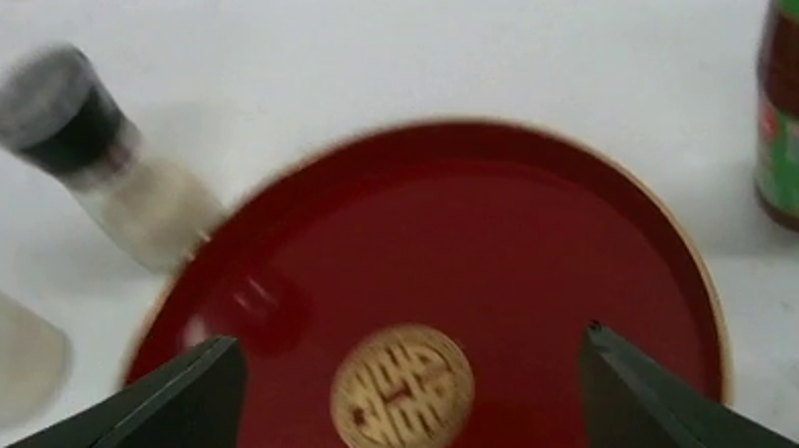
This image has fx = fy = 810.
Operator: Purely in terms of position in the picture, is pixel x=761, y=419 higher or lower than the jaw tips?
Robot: In the picture, pixel x=761, y=419 appears lower than the jaw tips.
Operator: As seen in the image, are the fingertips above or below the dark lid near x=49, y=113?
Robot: In the image, the fingertips are below the dark lid near x=49, y=113.
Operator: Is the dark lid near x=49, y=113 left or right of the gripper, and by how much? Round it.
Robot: Probably 0.18 m left.
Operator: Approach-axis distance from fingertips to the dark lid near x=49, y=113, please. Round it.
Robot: Still 0.21 m.
